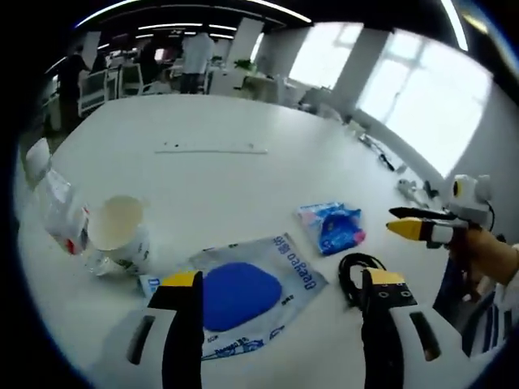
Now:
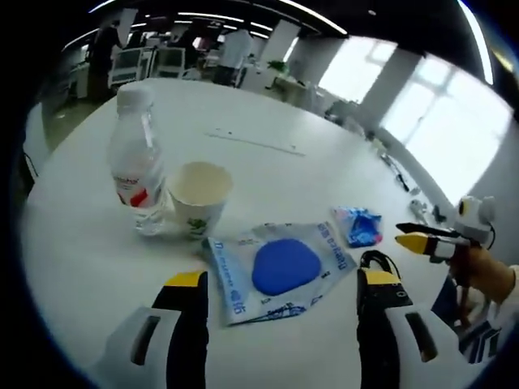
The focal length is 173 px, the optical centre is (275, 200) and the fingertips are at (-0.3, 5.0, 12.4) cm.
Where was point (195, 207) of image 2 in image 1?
[112, 251]
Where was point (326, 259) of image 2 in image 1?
[287, 280]
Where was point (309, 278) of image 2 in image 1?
[267, 306]
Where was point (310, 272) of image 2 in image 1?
[267, 299]
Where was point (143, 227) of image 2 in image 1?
[92, 267]
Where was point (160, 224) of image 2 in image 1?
[104, 263]
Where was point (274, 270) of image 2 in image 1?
[221, 302]
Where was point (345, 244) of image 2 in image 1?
[315, 254]
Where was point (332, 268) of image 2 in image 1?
[296, 290]
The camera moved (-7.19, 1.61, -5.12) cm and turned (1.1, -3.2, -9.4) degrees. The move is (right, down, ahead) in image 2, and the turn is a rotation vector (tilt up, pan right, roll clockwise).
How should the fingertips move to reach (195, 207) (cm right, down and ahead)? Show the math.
In image 1: (112, 251)
Lens distortion: too large to triangulate
Depth by eye: about 15.3 cm
Right of the camera: about -7.8 cm
Down from the camera: about 0.7 cm
Offset = (right, down, depth) - fingertips = (-7.8, 0.7, 15.3) - (-0.3, 5.0, 12.4) = (-7.5, -4.3, 2.9) cm
Between the fingers? no
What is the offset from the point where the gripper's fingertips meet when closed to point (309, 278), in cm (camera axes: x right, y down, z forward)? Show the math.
In image 1: (267, 306)
Lens distortion: too large to triangulate
Depth by eye: about 22.5 cm
Right of the camera: about 4.8 cm
Down from the camera: about 11.2 cm
Offset = (right, down, depth) - fingertips = (4.8, 11.2, 22.5) - (-0.3, 5.0, 12.4) = (5.1, 6.2, 10.1) cm
Between the fingers? no
